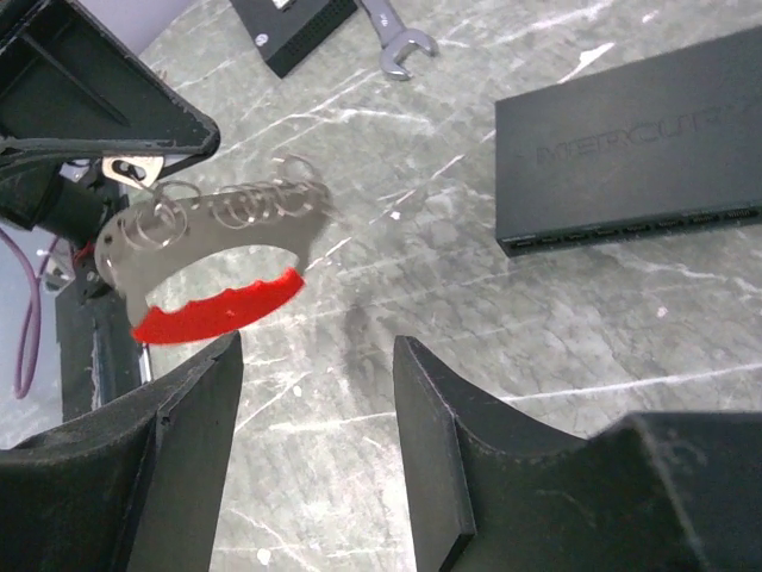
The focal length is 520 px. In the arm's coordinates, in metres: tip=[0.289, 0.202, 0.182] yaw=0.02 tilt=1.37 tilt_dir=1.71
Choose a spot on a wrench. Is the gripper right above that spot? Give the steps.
Wrench: at (400, 38)
Where the gripper would land: (494, 440)
Error right in the image ≈ -0.029 m
Error up in the image ≈ 0.324 m
Image right, in the arm's axes = (cos(yaw), sin(yaw)) = (cos(0.02), sin(0.02)) = (1.000, 0.020)
Image up, in the arm's axes = (-sin(yaw), cos(yaw)) = (-0.020, 1.000)
Move = error right × image right + error up × image up = -0.029 × (1.000, 0.020) + 0.324 × (-0.020, 1.000) = (-0.035, 0.323) m
New position = tip + move = (0.289, 0.202) + (-0.035, 0.323) = (0.254, 0.525) m
Distance to move = √((-0.035)² + 0.323²) = 0.325 m
Lined up (within 0.02 m)? 0.325 ≥ 0.02, so no
